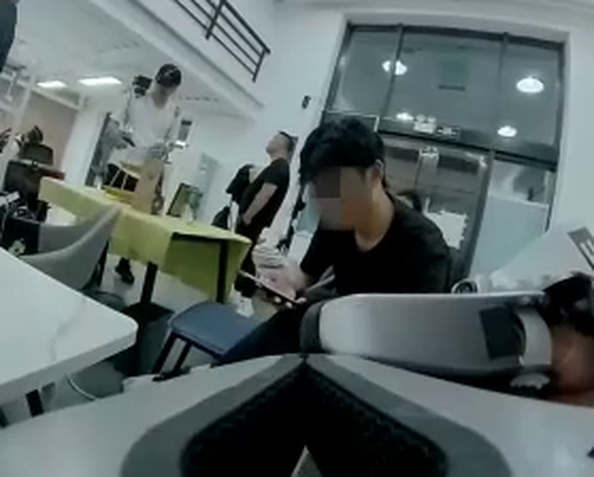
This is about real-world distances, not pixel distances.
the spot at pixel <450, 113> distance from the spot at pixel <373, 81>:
1.272 meters
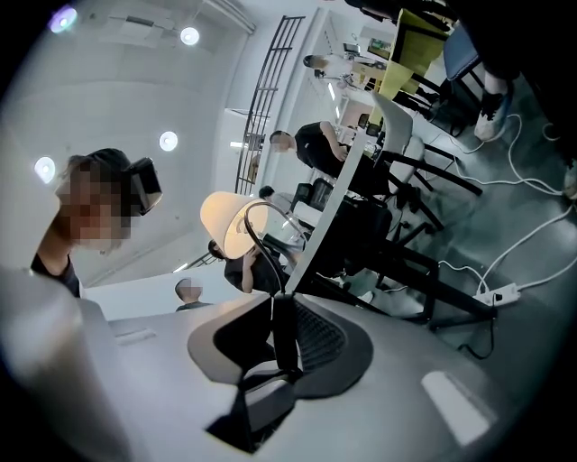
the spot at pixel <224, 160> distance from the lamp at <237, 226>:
5.683 meters
